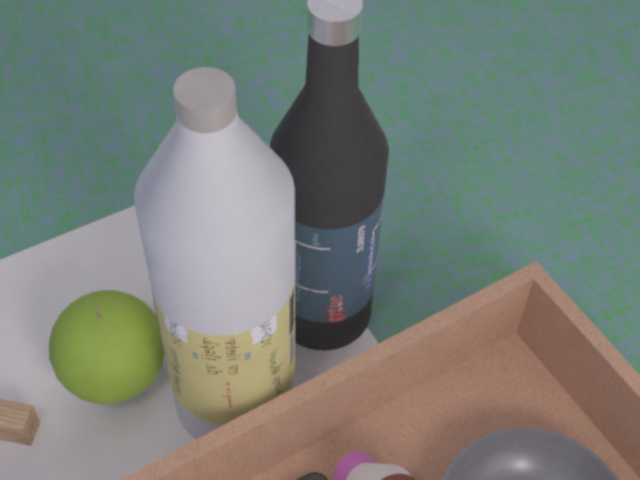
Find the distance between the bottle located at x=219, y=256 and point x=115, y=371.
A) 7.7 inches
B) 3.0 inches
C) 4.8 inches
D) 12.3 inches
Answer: A
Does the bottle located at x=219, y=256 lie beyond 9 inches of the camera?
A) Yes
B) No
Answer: A
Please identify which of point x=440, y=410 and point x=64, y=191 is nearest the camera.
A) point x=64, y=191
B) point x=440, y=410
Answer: B
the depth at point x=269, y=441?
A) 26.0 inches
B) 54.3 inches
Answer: A
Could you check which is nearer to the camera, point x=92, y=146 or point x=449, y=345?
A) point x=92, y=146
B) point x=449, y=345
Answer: B
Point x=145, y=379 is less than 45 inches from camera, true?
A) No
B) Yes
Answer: B
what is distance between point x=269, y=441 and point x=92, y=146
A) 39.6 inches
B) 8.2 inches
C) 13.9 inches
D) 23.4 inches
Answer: C
